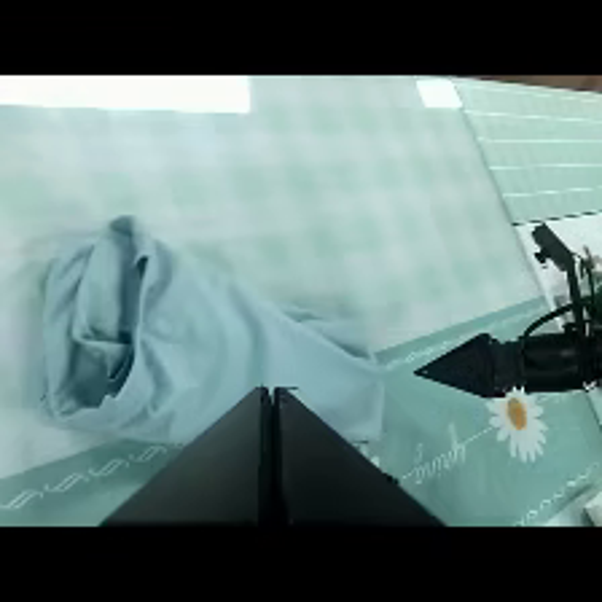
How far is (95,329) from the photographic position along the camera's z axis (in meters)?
0.530

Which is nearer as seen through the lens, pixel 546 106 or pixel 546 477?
pixel 546 477

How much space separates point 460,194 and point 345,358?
0.371 metres

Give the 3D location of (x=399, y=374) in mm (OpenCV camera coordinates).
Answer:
(132, 71, 719)

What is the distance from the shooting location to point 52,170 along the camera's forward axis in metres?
0.554

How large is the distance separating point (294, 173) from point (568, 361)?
0.350 m

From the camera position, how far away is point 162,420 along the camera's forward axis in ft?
1.763

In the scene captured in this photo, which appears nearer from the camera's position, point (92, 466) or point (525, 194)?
point (92, 466)

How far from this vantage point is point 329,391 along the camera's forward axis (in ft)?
2.143

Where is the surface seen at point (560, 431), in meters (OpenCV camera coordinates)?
(0.374, 0.160, 0.863)

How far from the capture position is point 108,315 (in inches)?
21.26

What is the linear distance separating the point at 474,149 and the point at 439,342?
0.364 metres

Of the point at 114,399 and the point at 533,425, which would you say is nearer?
the point at 114,399

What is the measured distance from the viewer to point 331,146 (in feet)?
2.575

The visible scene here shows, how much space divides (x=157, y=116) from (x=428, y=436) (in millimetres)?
445

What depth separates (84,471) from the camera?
1.599 feet

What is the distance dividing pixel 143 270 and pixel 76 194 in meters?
0.086

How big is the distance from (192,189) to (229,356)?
0.171 meters

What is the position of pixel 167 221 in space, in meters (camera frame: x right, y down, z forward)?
(-0.106, -0.085, 0.607)

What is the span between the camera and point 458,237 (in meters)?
0.875

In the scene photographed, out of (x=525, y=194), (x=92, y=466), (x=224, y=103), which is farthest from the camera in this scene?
(x=525, y=194)

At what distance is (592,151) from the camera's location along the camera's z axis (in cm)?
123.3

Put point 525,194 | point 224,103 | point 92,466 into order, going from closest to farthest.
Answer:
point 92,466
point 224,103
point 525,194
